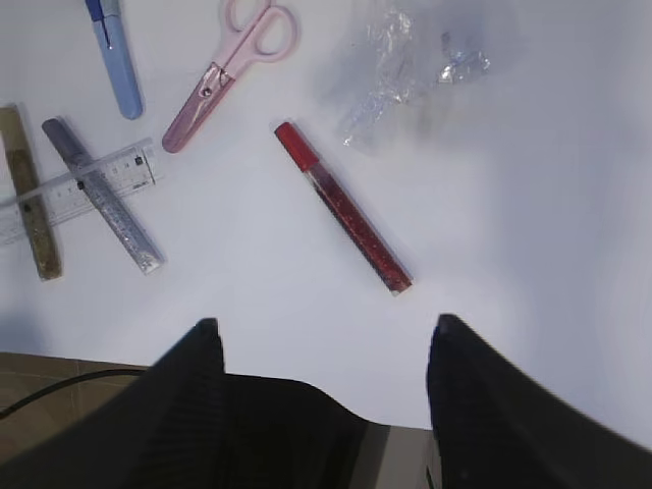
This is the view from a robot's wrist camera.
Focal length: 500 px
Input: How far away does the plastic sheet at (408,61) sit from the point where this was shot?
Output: 30.0 cm
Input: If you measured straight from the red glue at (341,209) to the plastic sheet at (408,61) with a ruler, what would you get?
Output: 9.7 cm
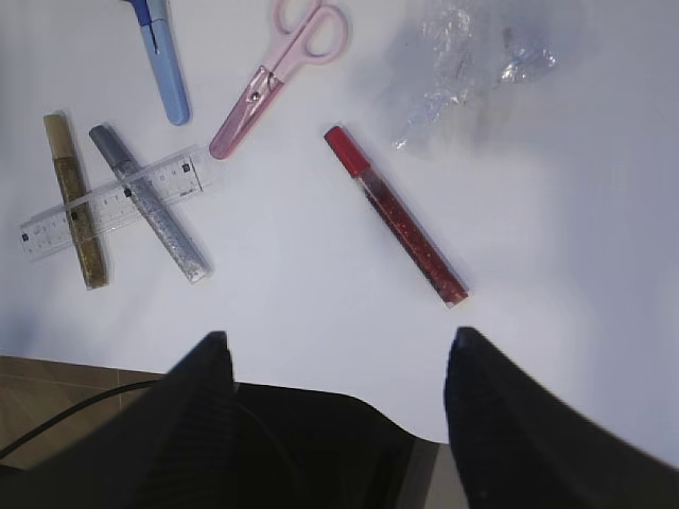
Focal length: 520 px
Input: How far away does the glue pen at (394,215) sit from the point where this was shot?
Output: 31.5 cm
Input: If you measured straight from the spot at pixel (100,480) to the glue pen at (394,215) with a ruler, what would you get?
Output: 26.0 cm
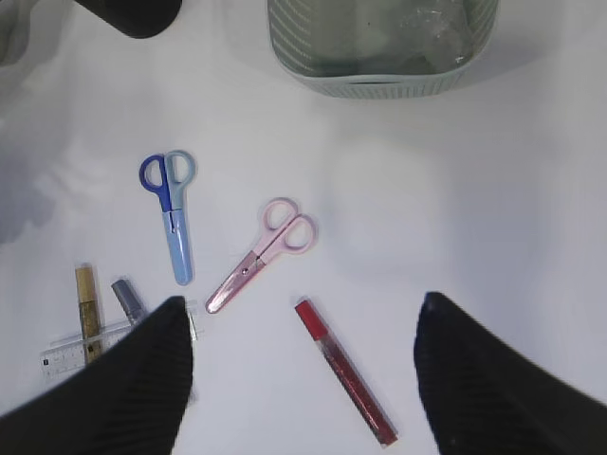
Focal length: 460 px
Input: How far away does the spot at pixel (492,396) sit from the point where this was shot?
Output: 7.8 cm
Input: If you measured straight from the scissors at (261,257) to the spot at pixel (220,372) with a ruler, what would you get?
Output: 11.0 cm
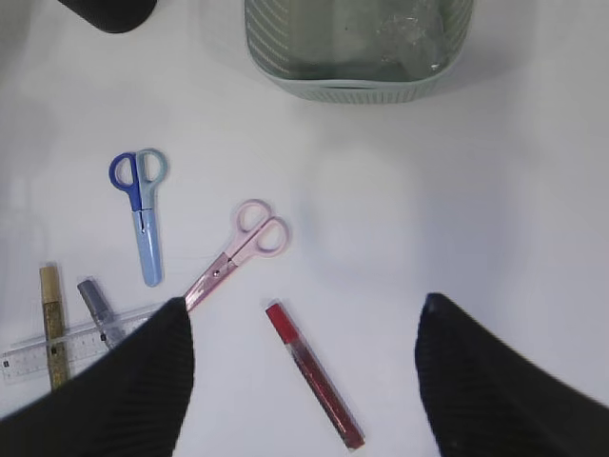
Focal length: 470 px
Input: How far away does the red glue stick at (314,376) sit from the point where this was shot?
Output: 38.0 cm
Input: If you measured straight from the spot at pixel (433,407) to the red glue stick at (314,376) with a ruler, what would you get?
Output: 28.8 cm
